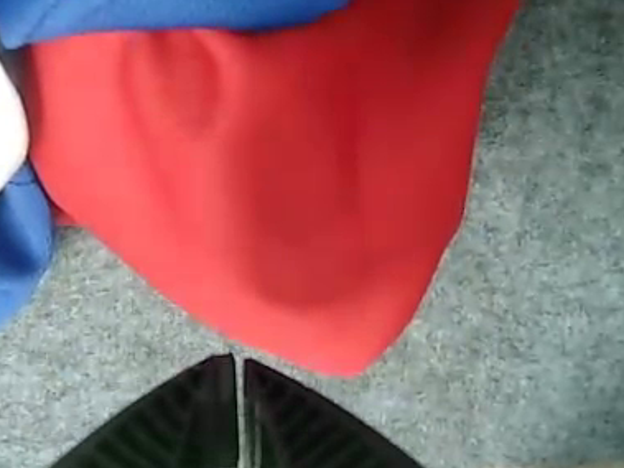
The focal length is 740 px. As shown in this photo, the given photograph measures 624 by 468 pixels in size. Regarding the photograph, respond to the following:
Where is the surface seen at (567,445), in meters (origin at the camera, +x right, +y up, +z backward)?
(0.073, -0.060, -0.215)

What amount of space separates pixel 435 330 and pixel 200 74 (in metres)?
0.109

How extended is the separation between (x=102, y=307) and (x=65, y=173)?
2.83 inches

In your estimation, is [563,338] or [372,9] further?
[563,338]

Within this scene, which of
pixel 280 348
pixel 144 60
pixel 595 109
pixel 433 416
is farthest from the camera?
pixel 433 416

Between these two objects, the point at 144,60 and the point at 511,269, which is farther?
the point at 511,269

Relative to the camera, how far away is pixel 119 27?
0.400 ft

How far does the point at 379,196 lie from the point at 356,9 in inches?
1.33

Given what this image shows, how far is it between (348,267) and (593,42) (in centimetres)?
9.3

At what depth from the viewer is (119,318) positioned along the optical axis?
0.209 m

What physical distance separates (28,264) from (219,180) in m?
0.064

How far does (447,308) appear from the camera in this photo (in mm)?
204

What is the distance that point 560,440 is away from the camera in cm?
21.4

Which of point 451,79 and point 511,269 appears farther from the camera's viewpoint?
point 511,269

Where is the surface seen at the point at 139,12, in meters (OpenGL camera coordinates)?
(-0.028, 0.035, -0.118)

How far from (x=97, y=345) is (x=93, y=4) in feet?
0.394

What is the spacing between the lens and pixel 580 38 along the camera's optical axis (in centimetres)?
18.5

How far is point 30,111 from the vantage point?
14.1cm

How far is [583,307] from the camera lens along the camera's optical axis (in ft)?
0.671

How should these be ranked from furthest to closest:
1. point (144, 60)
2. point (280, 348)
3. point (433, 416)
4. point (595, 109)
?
1. point (433, 416)
2. point (595, 109)
3. point (280, 348)
4. point (144, 60)

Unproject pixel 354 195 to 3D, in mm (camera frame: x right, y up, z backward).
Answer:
(8, 7, -136)

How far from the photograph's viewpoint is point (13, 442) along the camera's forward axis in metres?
0.223

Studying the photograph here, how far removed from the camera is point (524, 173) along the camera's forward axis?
19.4cm
